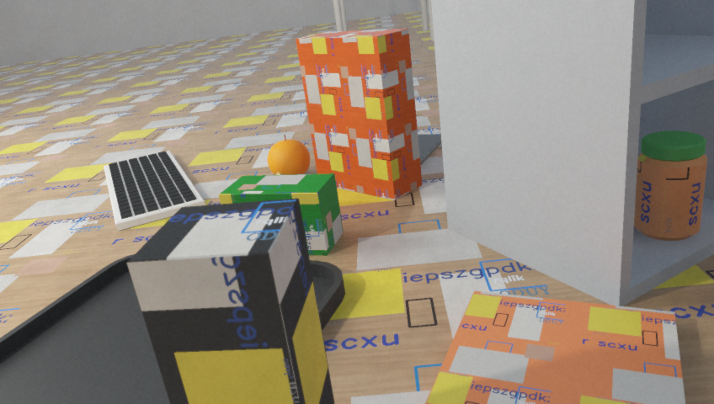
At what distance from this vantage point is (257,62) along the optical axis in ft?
7.988

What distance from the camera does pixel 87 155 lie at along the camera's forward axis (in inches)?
51.16

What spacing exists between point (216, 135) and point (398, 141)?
2.119ft

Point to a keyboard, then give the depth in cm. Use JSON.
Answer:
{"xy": [148, 189], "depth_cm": 95.4}

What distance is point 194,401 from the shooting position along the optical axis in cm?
30.2

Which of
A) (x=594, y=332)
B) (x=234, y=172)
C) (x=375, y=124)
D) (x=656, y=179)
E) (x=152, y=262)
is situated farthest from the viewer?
(x=234, y=172)

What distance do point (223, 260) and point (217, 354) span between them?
5.4 centimetres

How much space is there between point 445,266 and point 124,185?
63.3 cm

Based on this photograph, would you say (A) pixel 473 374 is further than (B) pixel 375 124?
No

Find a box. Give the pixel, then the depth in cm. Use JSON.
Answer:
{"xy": [362, 109], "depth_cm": 80.1}

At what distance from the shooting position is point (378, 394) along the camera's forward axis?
0.454 meters

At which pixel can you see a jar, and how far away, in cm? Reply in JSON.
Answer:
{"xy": [670, 185], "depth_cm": 56.3}

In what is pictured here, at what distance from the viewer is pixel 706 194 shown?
66.9 cm

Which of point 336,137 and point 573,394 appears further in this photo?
point 336,137

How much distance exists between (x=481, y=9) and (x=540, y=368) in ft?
1.092

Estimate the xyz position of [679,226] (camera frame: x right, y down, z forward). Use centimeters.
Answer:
(32.1, 2.5, 57.6)

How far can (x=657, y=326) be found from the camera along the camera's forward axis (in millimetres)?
466

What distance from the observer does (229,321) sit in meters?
0.279

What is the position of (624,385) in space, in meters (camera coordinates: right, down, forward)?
(0.189, 0.130, 0.410)

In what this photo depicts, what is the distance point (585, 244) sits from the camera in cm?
53.0
